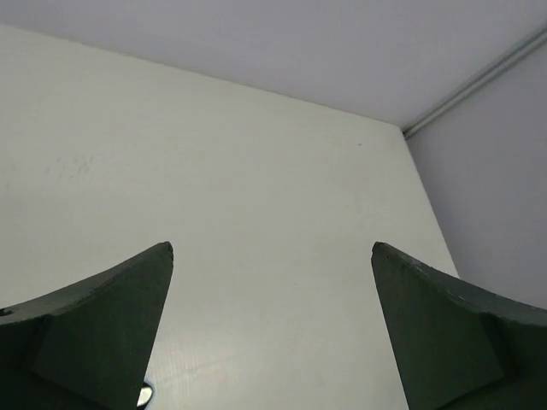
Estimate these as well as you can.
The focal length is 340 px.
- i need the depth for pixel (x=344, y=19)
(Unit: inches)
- Maybe 24.2 inches.
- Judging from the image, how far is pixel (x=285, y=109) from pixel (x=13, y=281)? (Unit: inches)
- Approximately 23.0 inches.
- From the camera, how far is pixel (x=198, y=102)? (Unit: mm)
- Somewhere near 634 millimetres.
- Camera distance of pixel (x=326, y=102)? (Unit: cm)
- It's 82.9 centimetres away.
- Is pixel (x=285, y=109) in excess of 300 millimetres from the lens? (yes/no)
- Yes.
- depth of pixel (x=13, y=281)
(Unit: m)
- About 0.379 metres from the camera.
